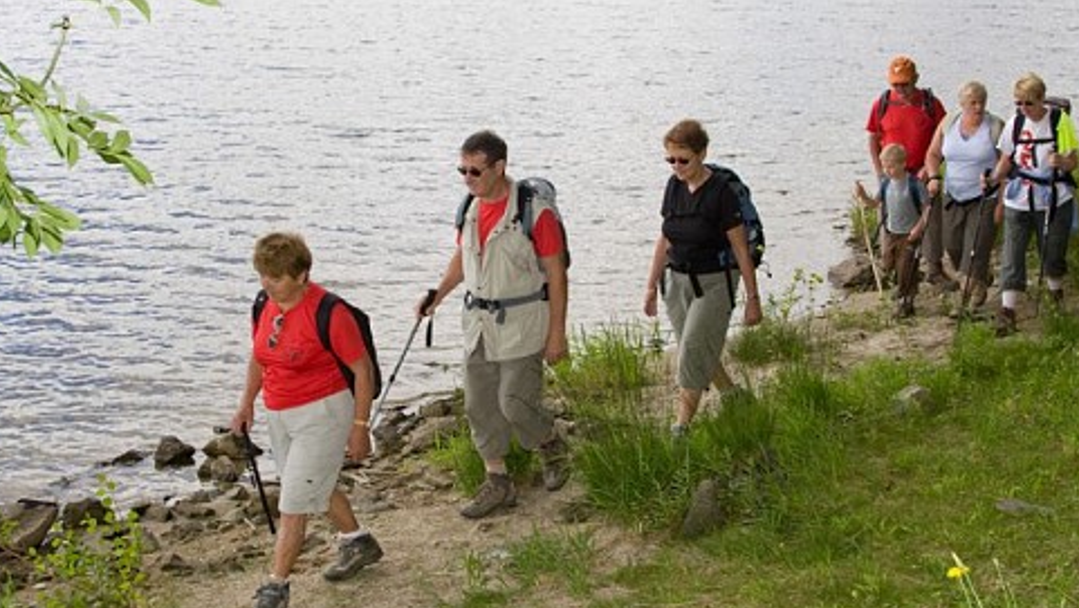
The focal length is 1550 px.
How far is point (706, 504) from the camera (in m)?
8.96
